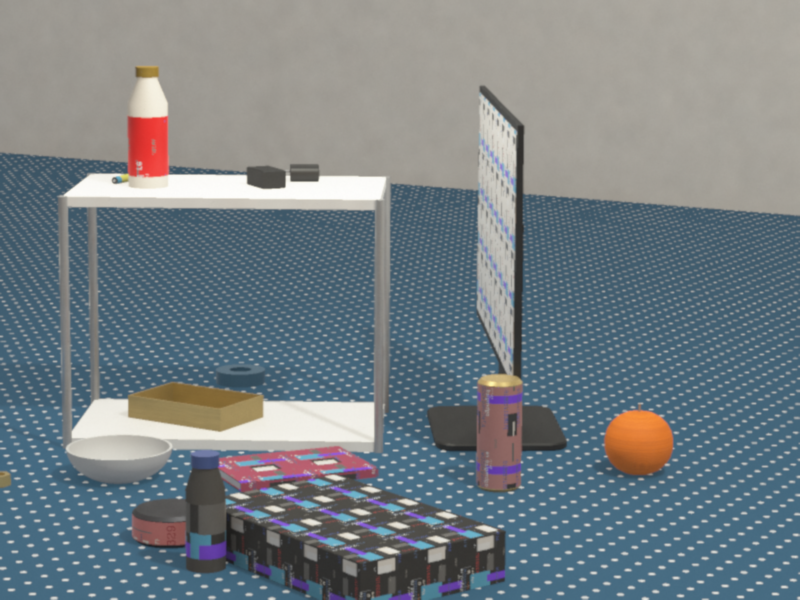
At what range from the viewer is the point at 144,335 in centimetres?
364.9

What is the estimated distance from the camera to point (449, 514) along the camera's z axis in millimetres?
2425

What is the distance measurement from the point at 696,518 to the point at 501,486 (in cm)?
24.2

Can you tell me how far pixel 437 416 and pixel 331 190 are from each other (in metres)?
0.351

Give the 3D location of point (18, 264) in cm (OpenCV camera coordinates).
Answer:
(-71.8, -6.7, 431.2)

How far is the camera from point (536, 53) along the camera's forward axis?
5270 mm

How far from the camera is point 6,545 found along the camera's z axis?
2.494 meters

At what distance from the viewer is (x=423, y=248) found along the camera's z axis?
4533 mm

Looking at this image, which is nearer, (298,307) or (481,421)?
(481,421)

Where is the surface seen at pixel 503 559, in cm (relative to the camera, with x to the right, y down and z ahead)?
(10.7, 26.9, 237.1)

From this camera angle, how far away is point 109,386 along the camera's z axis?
3280mm

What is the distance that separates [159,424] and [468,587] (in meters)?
0.768

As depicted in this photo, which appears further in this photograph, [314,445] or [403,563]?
[314,445]

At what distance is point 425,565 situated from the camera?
90.70 inches

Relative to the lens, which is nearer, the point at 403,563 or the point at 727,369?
the point at 403,563

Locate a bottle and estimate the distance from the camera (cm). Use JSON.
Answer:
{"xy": [147, 132], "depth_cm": 292.6}

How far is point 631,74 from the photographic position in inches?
203.30

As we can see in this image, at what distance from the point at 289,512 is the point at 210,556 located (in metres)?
0.097
